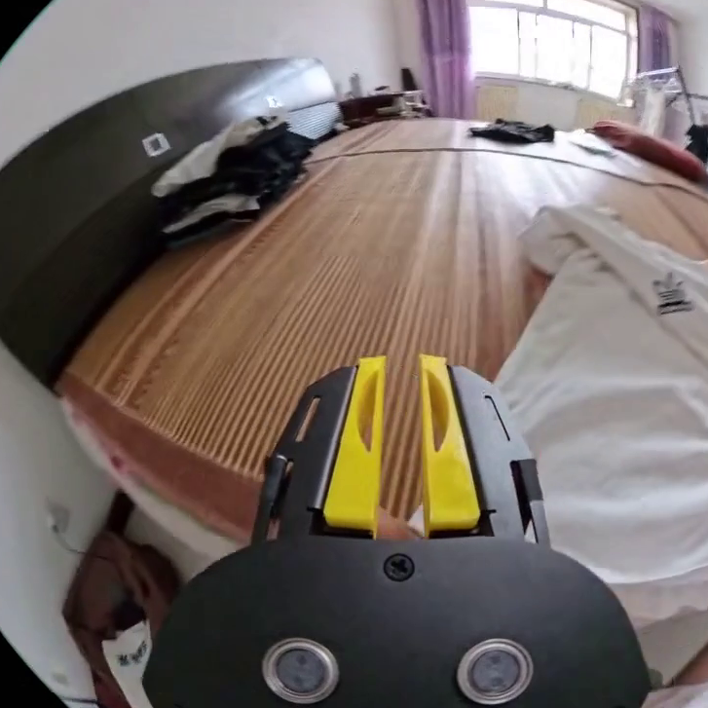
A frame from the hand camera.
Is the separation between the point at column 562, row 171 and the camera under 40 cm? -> No.
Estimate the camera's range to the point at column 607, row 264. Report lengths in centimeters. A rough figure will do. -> ~30 cm.
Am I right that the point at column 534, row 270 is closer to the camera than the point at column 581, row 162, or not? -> Yes.
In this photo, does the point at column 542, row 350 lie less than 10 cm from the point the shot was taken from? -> No.
